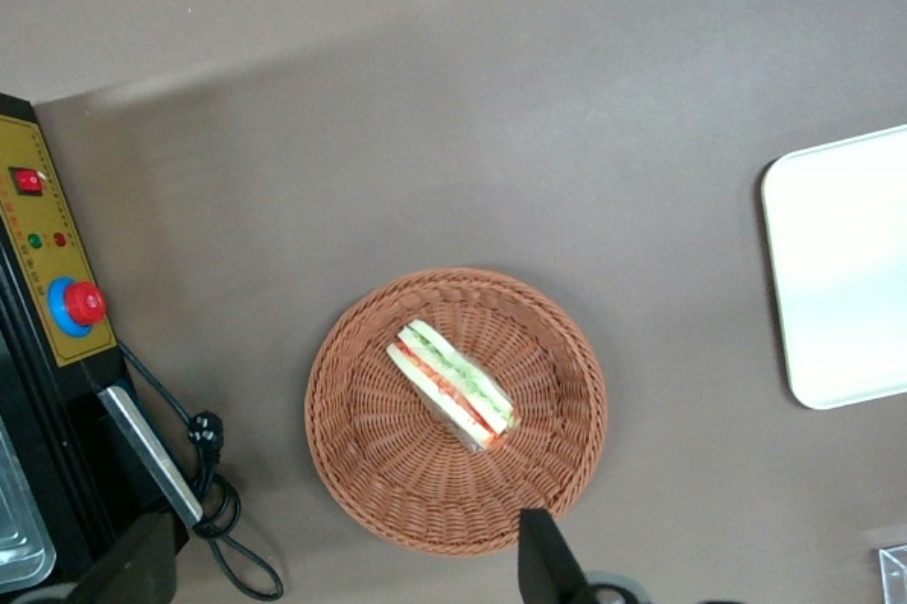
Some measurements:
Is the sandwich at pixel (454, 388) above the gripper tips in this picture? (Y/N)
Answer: Y
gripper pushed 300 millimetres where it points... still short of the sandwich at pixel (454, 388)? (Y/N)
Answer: Y
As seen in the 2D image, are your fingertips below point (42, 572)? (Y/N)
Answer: N
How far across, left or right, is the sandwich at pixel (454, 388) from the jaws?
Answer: 41 millimetres to the right
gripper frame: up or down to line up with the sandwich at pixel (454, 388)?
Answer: down
